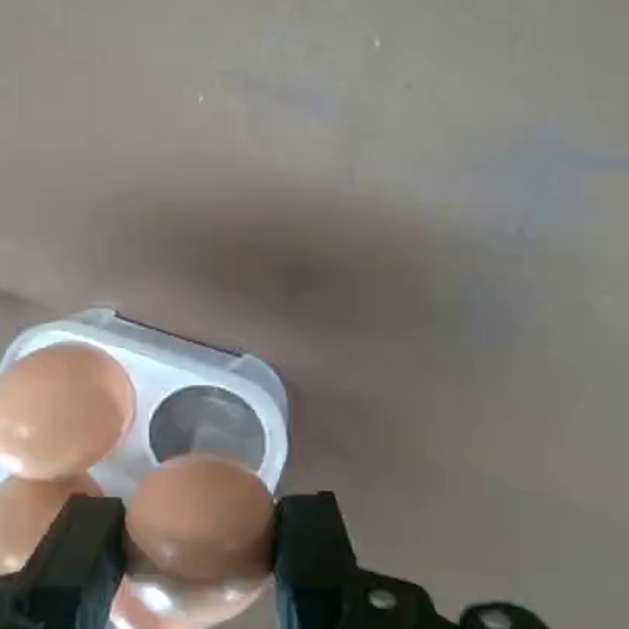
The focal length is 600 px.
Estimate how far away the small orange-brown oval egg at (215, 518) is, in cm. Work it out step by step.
Real size ~ 3.1 cm
Edges: (126, 518), (272, 518)
Size in pixels = 272 - 126 = 146 px
Distance = focal length * real size / size in pixels = 600 * 3.1 / 146 = 12.7 cm
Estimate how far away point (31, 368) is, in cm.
19.1
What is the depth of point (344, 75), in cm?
20.0
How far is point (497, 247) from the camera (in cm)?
20.7
